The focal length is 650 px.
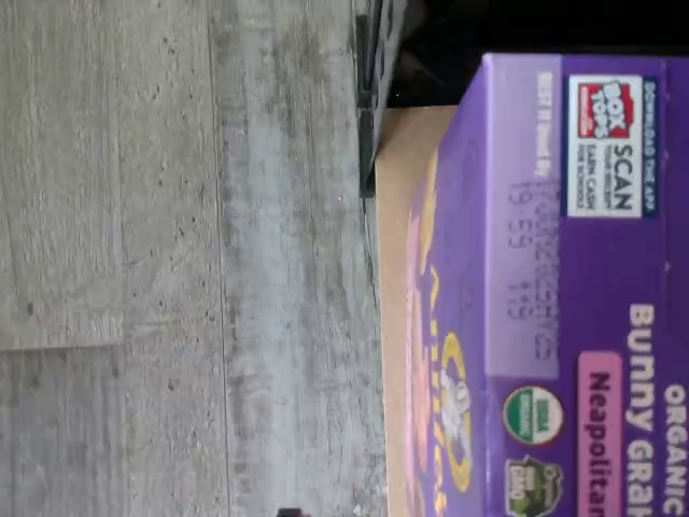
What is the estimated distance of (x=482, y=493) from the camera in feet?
0.378

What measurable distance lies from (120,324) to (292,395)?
10.8 centimetres

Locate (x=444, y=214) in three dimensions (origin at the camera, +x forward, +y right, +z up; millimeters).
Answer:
(160, 22, 14)

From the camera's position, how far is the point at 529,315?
0.112 metres

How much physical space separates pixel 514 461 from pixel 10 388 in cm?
34.9

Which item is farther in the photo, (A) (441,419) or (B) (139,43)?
(B) (139,43)

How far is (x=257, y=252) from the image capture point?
0.385 m

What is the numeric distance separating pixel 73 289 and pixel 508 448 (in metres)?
0.329

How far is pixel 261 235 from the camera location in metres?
0.385

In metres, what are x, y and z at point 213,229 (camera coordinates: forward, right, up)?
(0.385, -0.083, 0.024)

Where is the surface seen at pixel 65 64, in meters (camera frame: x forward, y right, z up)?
(0.387, -0.171, 0.122)

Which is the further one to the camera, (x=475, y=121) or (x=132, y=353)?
(x=132, y=353)

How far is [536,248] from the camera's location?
0.367 feet

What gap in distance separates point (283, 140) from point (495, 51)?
16.3 centimetres

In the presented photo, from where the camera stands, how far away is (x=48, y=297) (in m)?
0.379

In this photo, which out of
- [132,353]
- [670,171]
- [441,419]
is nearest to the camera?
[670,171]

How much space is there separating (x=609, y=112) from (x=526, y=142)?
0.049 ft

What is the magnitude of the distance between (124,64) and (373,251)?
18.5 cm

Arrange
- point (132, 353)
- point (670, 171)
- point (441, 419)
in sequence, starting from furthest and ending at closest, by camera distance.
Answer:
point (132, 353) → point (441, 419) → point (670, 171)

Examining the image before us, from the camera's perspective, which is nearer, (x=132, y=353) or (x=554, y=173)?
(x=554, y=173)

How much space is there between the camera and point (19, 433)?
1.226ft

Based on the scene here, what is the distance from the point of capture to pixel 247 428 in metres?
0.378

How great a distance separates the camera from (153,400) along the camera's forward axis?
0.377m
